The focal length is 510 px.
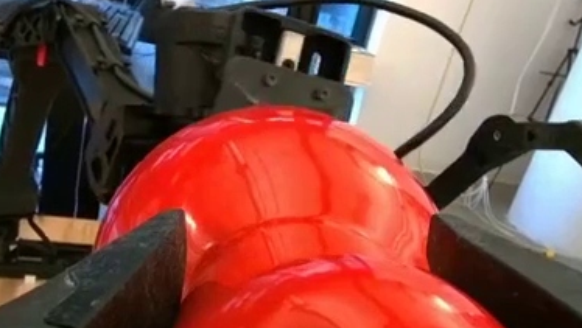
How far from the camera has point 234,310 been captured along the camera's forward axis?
2.80 inches

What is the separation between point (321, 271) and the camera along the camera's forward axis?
7.4 centimetres

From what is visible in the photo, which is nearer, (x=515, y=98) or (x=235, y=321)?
(x=235, y=321)

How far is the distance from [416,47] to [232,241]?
250.8 cm

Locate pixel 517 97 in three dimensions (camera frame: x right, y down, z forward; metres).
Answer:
(1.148, -0.344, 2.659)

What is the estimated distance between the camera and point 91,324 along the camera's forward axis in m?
0.062

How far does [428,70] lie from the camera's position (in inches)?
99.19

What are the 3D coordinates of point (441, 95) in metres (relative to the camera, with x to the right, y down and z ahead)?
(0.742, -0.344, 2.577)

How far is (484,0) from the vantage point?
2446 millimetres

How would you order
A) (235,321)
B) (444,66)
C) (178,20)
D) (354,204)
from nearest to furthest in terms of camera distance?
1. (235,321)
2. (354,204)
3. (178,20)
4. (444,66)

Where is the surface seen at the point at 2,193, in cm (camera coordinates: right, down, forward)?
(-37.3, 3.8, 62.1)

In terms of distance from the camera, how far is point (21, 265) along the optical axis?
2.298 feet

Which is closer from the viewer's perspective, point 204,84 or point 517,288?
point 517,288

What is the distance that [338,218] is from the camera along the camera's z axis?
113 mm

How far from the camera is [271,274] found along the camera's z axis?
0.248 ft

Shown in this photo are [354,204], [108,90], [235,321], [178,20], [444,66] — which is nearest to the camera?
[235,321]

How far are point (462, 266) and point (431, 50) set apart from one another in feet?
8.342

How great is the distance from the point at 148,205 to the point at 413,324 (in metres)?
0.071

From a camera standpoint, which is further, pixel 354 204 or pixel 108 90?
pixel 108 90

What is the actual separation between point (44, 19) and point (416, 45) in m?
2.226

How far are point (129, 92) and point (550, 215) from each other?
2463 mm

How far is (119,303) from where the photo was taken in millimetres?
70

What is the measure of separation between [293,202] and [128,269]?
0.045m
